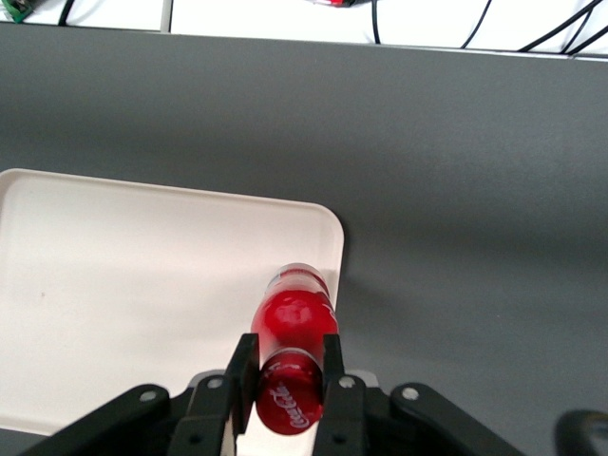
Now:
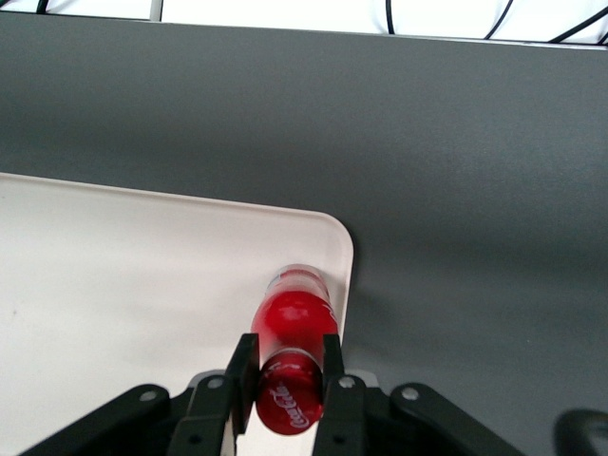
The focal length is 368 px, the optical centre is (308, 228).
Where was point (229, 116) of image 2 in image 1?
[233, 118]
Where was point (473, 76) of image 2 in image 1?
[451, 82]
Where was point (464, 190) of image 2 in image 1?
[442, 183]
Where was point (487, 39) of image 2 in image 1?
[464, 48]
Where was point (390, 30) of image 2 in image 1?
[377, 41]
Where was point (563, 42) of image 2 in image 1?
[531, 51]
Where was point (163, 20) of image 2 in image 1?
[172, 31]
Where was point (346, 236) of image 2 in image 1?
[337, 224]
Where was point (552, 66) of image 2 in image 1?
[521, 72]
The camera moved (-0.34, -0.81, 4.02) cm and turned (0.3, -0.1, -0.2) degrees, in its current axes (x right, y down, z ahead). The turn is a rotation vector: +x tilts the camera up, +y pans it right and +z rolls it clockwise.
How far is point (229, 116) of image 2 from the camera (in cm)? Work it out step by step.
Same point in image 1: (233, 118)
Lens distortion: small
With the camera's turn undone = (233, 118) rotated by (-0.3, 0.1, 0.2) degrees = (234, 120)
Shift in x = 234 − 229 = 5 px, too small to triangulate
Depth by eye ≈ 33.9 cm
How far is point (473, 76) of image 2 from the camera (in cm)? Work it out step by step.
Same point in image 1: (451, 82)
Lens distortion: small
With the camera's turn undone = (451, 82) rotated by (-0.3, 0.1, 0.2) degrees = (452, 85)
Shift in x = 452 − 473 = -21 px
Pixels from centre = 452 − 308 = 144 px
Depth = (focal length × move right − pixels from centre × move ahead) / shift = (368 × (-0.34) − 144 × 4.02) / (-21) = (-125.12 − 578.88) / (-21) = -704 / (-21) = 33.5 cm
